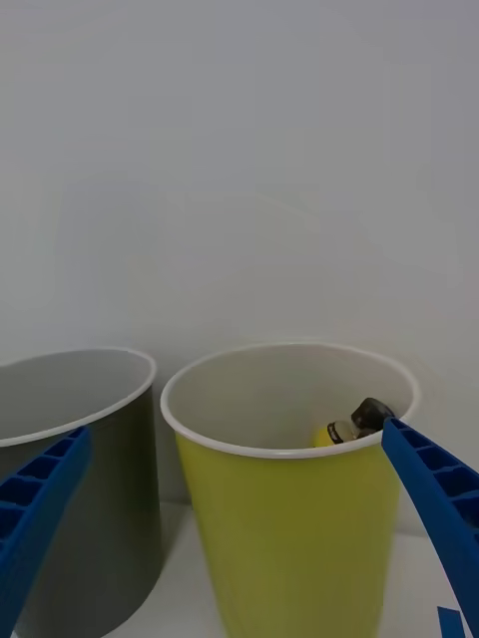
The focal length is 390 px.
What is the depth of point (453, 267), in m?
0.366
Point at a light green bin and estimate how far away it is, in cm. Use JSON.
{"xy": [289, 518], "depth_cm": 25.7}
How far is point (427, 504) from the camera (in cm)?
11.1
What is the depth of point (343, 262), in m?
0.390
